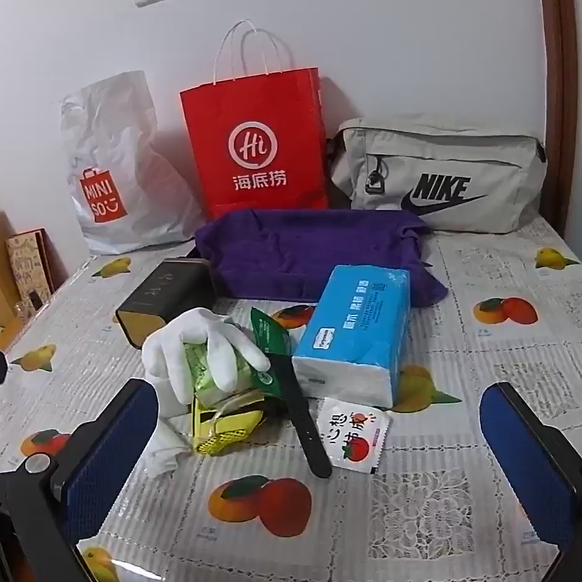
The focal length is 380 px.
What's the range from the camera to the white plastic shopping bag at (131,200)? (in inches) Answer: approx. 23.2 inches
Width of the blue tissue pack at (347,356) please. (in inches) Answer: approx. 3.5 inches
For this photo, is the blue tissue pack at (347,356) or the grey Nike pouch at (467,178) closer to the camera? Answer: the blue tissue pack
